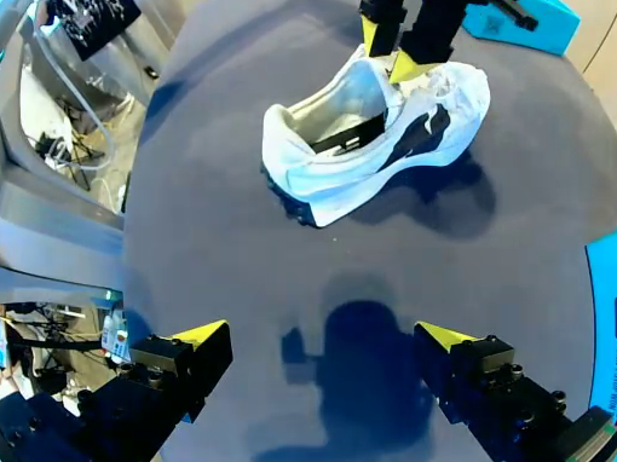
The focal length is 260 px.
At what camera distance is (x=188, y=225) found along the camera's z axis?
0.29m

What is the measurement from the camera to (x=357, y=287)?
23.7 centimetres

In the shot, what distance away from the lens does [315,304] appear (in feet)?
0.79

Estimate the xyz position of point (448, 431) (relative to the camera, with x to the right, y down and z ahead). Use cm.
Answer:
(14.4, 21.3, 17.5)

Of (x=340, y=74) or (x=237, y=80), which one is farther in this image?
(x=237, y=80)

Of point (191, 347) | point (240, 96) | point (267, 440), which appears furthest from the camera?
point (240, 96)

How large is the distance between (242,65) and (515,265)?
49.0 cm

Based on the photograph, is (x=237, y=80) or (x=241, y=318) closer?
(x=241, y=318)

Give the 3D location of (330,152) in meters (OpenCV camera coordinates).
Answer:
(0.021, -0.074, 0.234)

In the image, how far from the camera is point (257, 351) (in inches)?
9.40

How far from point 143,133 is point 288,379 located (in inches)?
17.84

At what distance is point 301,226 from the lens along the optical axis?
263mm

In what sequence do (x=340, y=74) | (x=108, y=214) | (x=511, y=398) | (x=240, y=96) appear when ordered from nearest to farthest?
1. (x=511, y=398)
2. (x=340, y=74)
3. (x=240, y=96)
4. (x=108, y=214)

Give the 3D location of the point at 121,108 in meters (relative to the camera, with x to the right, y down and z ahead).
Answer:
(-1.803, -1.166, 1.731)

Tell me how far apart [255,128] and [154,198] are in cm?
17.7

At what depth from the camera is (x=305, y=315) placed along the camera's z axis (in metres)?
0.24

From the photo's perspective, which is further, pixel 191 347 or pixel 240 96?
pixel 240 96

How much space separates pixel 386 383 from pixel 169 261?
0.28 meters

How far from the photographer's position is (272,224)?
27.0cm

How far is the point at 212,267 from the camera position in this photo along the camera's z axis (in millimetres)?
272

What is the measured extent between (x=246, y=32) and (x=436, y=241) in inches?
20.63

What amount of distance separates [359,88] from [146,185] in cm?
32.5

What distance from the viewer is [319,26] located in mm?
358
